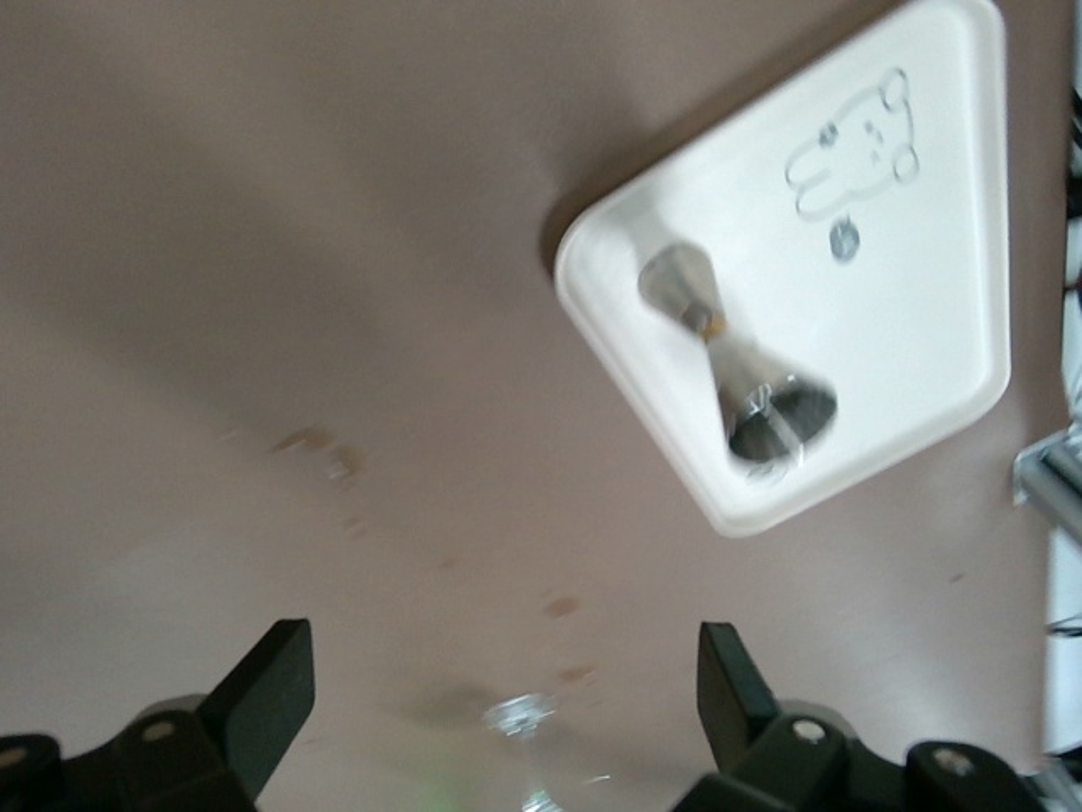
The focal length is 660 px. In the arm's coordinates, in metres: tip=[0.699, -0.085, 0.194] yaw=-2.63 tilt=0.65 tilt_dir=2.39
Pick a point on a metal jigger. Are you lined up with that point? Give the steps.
Metal jigger: at (775, 410)
Spot straight below the gripper: (426, 282)
Gap right in the picture ≈ 0.121 m
Gap up in the picture ≈ -0.011 m
Picture right, in the arm's axes = (cos(yaw), sin(yaw)) = (cos(-2.63), sin(-2.63)) = (-0.872, -0.490)
Picture up, in the arm's axes = (-sin(yaw), cos(yaw)) = (0.490, -0.872)
Move = gap right × picture right + gap up × picture up = 0.121 × (-0.872, -0.490) + (-0.011) × (0.490, -0.872) = (-0.111, -0.050) m
New position = tip + move = (0.699, -0.085) + (-0.111, -0.050) = (0.588, -0.135) m
Distance to move = √((-0.111)² + (-0.050)²) = 0.122 m
Lined up (within 0.02 m)? 0.122 ≥ 0.02, so no
